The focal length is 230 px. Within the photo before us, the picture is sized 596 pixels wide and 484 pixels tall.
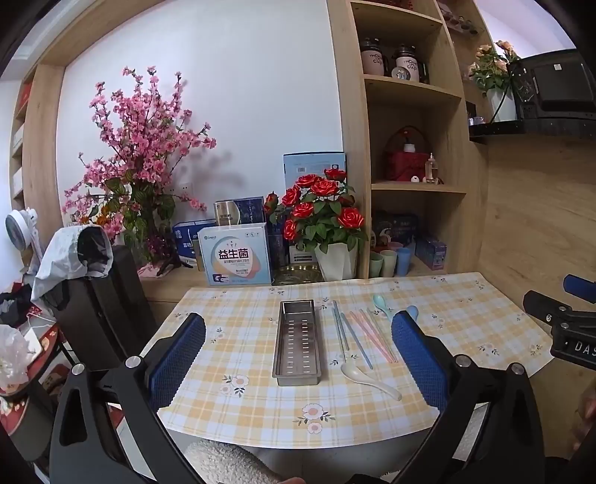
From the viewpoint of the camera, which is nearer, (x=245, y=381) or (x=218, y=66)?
(x=245, y=381)

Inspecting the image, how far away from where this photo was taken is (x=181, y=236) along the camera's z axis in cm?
106.7

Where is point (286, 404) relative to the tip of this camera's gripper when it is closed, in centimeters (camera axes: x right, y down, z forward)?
(-2.0, 27.2, 24.3)

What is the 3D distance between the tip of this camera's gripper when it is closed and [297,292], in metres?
0.671

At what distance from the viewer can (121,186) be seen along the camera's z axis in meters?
0.846

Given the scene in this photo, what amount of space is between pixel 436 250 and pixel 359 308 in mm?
490

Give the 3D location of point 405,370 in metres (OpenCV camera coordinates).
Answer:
(0.242, 0.273, 0.416)

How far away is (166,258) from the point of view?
107.3 centimetres

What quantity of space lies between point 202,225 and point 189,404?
0.852 meters

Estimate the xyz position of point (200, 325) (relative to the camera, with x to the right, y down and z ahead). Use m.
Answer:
(-0.050, 0.041, 0.107)

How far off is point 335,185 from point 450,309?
0.538 meters

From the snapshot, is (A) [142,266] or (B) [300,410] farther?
(A) [142,266]

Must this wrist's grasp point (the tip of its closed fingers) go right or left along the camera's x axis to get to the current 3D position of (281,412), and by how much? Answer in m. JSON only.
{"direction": "left", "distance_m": 0.029}

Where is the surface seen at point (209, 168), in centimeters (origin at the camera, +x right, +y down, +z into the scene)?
(-43.7, -39.8, 104.8)

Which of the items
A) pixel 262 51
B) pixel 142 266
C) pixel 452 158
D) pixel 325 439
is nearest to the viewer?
pixel 325 439

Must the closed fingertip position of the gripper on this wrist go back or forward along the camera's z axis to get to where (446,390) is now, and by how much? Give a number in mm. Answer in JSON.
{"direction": "back", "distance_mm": 73}

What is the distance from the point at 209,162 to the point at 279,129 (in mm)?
387

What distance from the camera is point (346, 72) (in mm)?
684

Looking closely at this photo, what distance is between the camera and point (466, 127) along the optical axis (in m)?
0.599

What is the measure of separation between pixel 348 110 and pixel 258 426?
1022mm

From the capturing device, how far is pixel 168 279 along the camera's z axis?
1000mm

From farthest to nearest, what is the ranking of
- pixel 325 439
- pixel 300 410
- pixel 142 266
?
pixel 142 266
pixel 300 410
pixel 325 439

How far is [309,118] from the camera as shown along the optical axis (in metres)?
0.957

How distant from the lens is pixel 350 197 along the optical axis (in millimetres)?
680

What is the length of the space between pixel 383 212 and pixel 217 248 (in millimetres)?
757

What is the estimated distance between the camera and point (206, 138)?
0.817m
